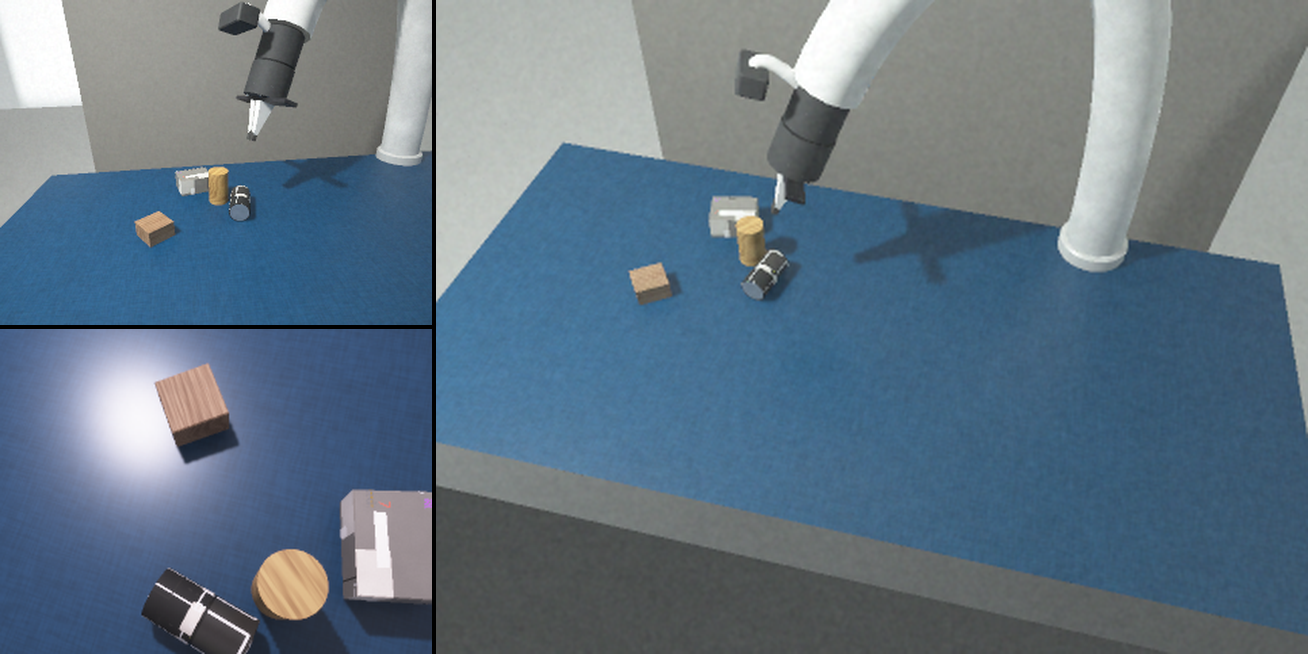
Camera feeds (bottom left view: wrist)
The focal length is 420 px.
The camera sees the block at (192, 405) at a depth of 28 cm.
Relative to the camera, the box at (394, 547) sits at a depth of 24 cm.
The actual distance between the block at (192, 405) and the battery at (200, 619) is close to 14 cm.
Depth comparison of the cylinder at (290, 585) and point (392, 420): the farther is point (392, 420).
